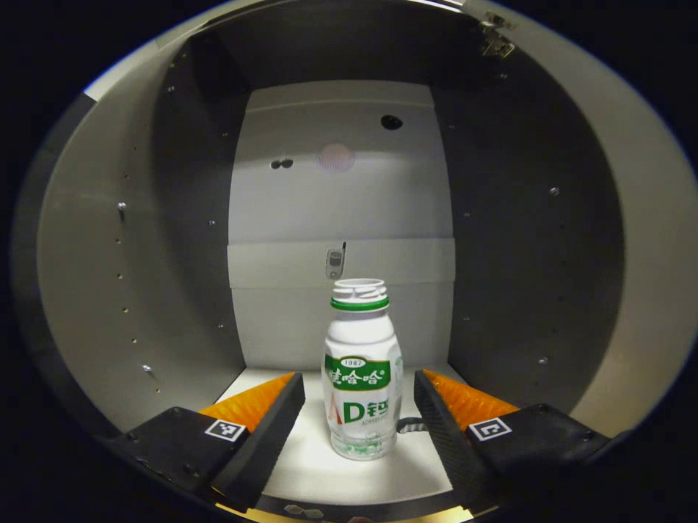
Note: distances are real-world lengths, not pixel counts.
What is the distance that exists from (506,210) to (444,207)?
0.489 ft

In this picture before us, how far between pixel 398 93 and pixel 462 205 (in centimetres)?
29.5

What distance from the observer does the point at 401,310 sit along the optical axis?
0.35 meters

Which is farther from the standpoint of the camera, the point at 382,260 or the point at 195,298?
the point at 382,260

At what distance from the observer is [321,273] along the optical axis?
0.34m

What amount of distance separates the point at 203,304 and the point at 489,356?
0.38 m

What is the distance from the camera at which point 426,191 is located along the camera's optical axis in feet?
1.15

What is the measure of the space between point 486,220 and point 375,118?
281mm

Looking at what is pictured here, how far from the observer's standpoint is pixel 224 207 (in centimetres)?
32.7

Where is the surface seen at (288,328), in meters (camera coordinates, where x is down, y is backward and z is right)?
(0.121, -0.349, -0.096)

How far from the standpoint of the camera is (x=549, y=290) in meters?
0.14

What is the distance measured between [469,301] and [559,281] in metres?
0.17

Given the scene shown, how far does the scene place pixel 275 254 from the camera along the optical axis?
340mm

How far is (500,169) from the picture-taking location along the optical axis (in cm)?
20.4

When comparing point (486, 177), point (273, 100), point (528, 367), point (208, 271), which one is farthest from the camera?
point (273, 100)

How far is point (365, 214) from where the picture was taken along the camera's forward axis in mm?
348

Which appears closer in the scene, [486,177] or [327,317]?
[486,177]

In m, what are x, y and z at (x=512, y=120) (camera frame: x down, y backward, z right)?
(-0.168, -0.155, 0.168)

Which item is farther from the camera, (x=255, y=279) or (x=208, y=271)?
(x=255, y=279)

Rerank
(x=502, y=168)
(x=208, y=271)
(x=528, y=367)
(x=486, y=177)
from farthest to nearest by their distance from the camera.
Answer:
(x=208, y=271), (x=486, y=177), (x=502, y=168), (x=528, y=367)

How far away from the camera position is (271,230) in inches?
13.46

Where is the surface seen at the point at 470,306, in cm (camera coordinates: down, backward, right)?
(7.4, -29.6, 17.2)

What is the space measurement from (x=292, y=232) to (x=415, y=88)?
42.1cm
